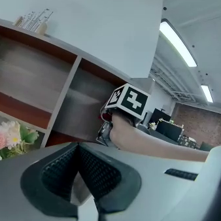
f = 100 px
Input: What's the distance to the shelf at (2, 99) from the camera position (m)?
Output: 0.190 metres
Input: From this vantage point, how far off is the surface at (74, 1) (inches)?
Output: 9.3 inches
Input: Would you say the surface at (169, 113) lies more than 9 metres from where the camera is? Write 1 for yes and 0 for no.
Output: 0
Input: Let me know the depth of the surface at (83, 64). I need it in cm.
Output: 26.3 centimetres
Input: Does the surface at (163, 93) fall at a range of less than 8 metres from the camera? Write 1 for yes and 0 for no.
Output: 1
